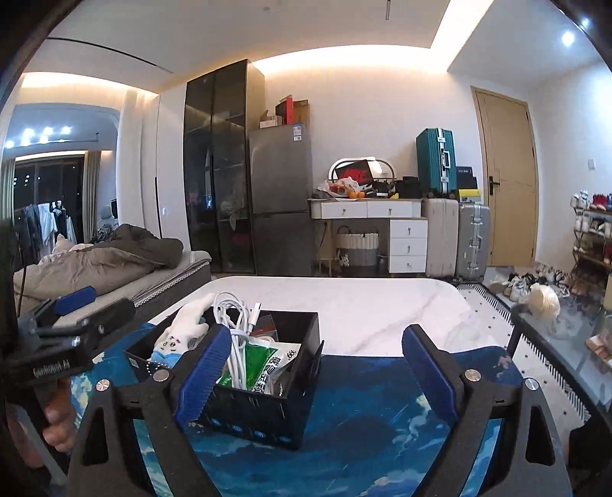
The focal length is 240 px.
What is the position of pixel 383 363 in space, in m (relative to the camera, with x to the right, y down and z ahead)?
(0.073, 0.108, 0.238)

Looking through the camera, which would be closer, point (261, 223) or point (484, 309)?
point (484, 309)

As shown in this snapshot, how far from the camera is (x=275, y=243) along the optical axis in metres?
1.95

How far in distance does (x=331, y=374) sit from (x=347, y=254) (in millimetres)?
1861

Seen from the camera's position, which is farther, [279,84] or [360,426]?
[279,84]

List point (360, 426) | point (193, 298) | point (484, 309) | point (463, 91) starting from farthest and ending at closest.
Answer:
point (463, 91)
point (484, 309)
point (193, 298)
point (360, 426)

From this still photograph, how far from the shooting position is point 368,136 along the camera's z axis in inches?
78.47

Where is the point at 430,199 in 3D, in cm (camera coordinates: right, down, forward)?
(91.8, -53.4, 169.8)

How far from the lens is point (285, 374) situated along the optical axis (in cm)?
17.2

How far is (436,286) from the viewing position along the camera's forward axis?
43.3cm

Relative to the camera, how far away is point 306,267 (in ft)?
6.57

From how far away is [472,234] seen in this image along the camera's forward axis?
5.500ft

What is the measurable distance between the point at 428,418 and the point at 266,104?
2.70 metres

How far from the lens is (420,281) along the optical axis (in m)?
0.46

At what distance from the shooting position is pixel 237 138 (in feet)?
5.97

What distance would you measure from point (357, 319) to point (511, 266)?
9.321ft

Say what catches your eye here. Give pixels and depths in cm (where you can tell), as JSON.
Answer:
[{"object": "cable", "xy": [236, 317]}, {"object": "cream ball", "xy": [545, 300]}, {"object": "glass side table", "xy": [555, 344]}, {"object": "plush toy", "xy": [179, 332], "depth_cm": 18.7}, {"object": "green packet", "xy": [260, 359], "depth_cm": 17.8}]

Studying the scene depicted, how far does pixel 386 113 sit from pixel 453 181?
941 mm
